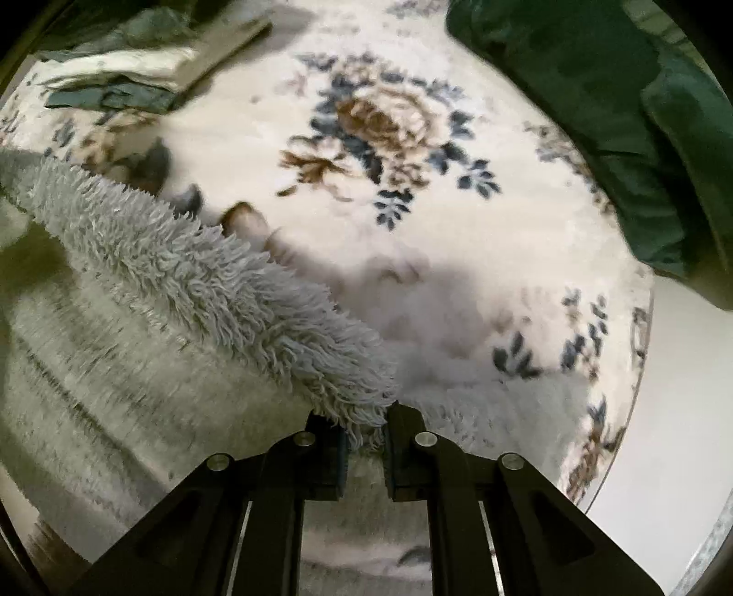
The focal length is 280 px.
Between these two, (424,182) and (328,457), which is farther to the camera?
(424,182)

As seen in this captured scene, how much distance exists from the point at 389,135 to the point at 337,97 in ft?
0.165

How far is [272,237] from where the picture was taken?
0.145m

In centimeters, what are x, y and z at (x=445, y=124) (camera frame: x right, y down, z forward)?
(5.9, -14.3, 17.8)

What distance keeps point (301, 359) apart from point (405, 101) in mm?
202

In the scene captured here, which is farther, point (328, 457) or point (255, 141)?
point (255, 141)

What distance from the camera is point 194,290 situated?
0.087 metres

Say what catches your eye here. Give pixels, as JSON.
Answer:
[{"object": "dark green garment", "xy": [618, 114]}]

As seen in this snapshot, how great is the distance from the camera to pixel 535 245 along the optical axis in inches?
7.26

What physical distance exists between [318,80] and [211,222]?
136mm

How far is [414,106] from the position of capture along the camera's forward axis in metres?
0.174

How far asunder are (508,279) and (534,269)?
0.030 meters

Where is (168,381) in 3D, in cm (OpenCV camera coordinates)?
(-8.2, 2.9, 9.2)

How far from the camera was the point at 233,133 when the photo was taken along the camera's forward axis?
0.479ft

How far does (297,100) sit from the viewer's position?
15.6 cm

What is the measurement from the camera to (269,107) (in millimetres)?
151

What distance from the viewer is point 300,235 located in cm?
15.1
